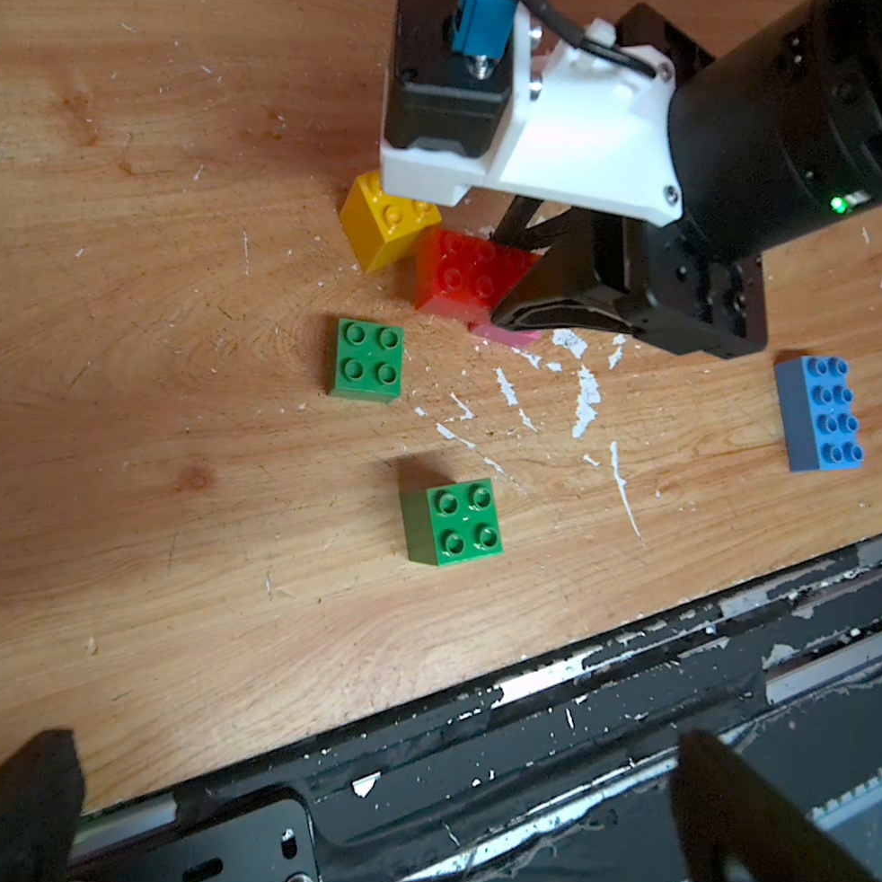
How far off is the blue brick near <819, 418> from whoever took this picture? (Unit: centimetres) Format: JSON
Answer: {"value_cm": 34.7}
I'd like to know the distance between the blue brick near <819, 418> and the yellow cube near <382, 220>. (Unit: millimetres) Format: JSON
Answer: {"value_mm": 276}
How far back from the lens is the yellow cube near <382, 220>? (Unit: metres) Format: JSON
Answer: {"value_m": 0.275}
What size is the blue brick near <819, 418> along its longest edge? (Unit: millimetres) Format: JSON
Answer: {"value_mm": 61}
